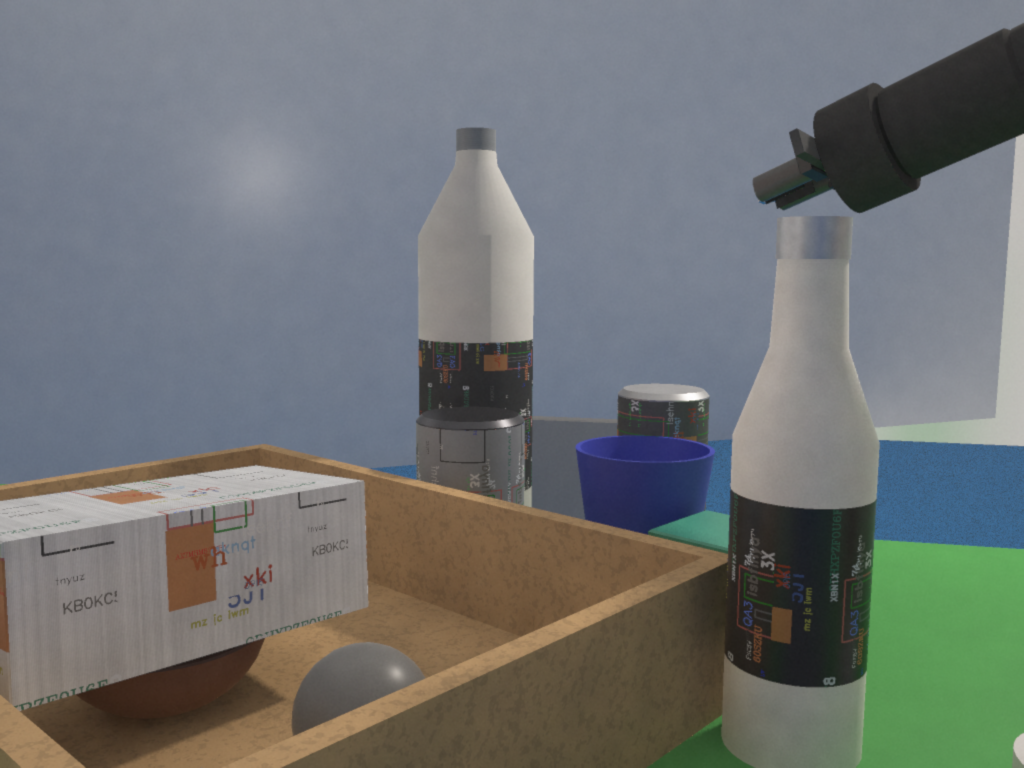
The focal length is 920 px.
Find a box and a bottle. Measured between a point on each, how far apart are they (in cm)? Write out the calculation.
Box: pixel (170, 573), depth ≈ 38.2 cm
Bottle: pixel (802, 522), depth ≈ 37.0 cm
Offset in the image plane ≈ 25.9 cm
Depth offset = 38.2 − 37.0 = 1.2 cm
Distance = √(offset in the image plane² + depth offset²) = √(25.9² + 1.2²) = 25.9 cm
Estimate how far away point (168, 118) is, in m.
3.528
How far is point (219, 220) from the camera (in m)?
3.643
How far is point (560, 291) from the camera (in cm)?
425.6
